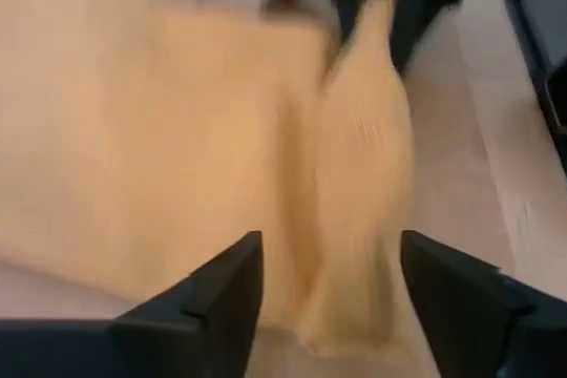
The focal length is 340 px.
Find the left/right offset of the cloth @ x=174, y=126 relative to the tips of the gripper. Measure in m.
0.078 left

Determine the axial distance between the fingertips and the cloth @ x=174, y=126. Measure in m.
0.088

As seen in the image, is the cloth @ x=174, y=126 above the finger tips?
yes

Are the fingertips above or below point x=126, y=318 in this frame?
above

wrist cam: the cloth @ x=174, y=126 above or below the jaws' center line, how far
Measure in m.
0.026 up

